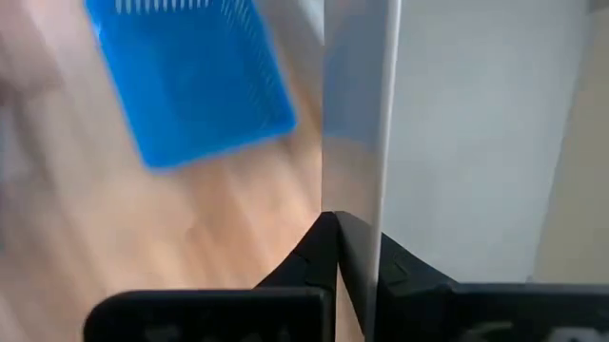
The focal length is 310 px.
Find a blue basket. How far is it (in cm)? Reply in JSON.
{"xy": [191, 58], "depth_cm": 27.8}
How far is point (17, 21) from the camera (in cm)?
23.0
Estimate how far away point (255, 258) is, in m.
0.276
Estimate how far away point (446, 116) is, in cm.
15.0
